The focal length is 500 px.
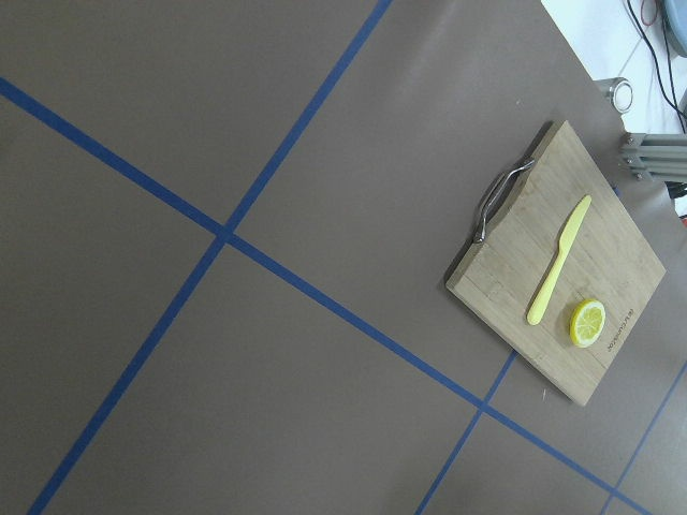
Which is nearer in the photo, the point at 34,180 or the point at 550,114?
the point at 34,180

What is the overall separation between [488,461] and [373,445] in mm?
195

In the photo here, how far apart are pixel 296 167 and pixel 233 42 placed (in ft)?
0.372

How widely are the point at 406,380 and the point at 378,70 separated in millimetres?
328

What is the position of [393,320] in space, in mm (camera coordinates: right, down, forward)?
(53, 64, 534)

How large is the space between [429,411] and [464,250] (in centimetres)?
19.3

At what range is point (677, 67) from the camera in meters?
0.846

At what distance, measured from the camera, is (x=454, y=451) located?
24.40 inches

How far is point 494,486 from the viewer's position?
67.2 cm

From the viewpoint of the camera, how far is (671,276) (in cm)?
77.1

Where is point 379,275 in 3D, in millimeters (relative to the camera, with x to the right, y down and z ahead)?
(36, 15, 513)

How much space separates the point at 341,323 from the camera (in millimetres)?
504

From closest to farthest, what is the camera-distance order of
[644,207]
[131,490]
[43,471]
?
[43,471] < [131,490] < [644,207]

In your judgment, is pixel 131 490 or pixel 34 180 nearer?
pixel 34 180

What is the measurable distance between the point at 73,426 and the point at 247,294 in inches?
6.86

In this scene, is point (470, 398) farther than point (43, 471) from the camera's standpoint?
Yes

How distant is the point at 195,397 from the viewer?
17.59 inches

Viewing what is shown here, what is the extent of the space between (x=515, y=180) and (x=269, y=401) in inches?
14.34

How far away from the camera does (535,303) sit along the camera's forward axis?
60.5 centimetres

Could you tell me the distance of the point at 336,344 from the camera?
0.505 metres

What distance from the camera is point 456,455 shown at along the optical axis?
2.045ft

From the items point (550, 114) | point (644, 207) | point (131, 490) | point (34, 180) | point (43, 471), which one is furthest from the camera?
point (644, 207)

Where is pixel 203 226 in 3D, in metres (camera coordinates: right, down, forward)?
(-0.118, -0.028, 0.419)
